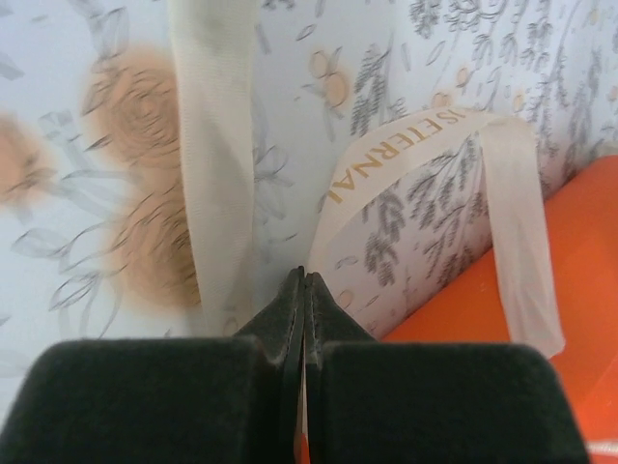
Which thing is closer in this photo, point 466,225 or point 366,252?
point 366,252

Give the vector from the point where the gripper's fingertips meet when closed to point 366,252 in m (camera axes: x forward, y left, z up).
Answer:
(0.024, -0.027, 0.009)

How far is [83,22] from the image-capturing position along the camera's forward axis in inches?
3.66

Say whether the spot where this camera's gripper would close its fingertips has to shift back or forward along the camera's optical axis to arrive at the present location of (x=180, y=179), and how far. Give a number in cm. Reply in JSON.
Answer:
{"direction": "back", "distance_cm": 3.3}

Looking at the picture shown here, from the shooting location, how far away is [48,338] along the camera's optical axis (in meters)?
0.107

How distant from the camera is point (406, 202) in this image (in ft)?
0.589

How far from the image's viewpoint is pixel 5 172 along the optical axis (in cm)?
9.2

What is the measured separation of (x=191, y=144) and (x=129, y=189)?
0.073 ft

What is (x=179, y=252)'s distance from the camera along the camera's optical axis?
4.83 inches

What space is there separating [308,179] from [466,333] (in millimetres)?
102

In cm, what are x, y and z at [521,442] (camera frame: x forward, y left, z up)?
(2.9, -1.6, -1.6)

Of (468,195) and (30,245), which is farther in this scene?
(468,195)

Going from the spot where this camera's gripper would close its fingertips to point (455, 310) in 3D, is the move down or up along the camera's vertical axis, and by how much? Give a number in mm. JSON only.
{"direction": "down", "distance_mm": 21}

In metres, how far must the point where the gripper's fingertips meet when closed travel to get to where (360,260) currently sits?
0.034

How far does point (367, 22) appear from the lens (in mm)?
140

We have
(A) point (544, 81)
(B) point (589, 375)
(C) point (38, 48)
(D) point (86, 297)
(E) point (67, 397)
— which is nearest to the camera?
(E) point (67, 397)

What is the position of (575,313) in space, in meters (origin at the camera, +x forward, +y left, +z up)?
(0.168, -0.118, -0.037)

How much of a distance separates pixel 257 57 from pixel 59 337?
0.103 m

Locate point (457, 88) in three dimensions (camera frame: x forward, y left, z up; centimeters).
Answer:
(17.9, -6.9, 6.7)

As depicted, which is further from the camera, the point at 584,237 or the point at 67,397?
the point at 584,237

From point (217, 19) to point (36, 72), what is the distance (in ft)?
0.162

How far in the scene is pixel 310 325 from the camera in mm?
91

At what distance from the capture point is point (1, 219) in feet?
0.308

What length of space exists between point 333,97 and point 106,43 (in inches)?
2.96

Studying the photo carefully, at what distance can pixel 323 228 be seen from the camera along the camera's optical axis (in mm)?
153

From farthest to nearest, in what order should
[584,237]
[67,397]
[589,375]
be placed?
[584,237]
[589,375]
[67,397]

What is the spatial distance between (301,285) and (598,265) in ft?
0.501
